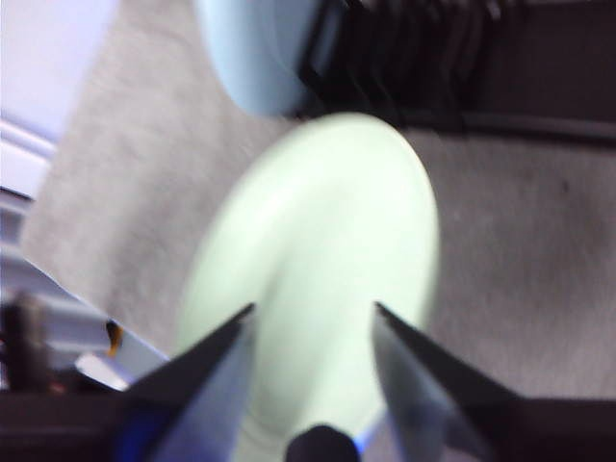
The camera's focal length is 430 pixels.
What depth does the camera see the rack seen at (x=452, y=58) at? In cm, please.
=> About 29.5 centimeters.
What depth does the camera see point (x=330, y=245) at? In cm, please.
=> About 27.2 centimeters.
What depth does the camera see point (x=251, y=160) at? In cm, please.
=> About 49.3 centimeters.
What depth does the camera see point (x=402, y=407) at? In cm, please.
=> About 6.5 centimeters.
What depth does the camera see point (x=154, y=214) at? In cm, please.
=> About 55.6 centimeters.
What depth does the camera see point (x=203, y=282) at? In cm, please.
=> About 31.0 centimeters.
